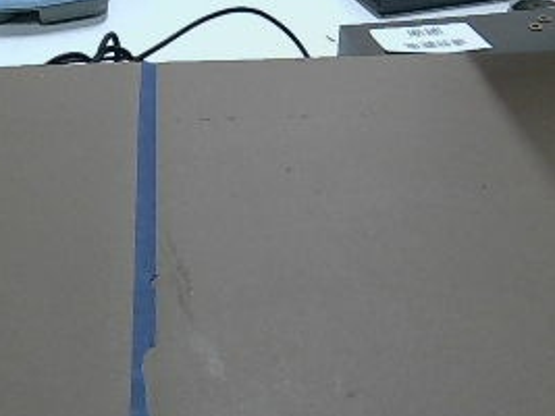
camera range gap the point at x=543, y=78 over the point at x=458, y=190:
10.7 cm
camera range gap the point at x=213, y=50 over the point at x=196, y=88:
28.3 cm
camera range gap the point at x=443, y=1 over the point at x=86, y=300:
54.3 cm
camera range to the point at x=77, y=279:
42.9 cm
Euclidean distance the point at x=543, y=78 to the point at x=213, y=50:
34.6 cm
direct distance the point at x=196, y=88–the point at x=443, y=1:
45.0 cm
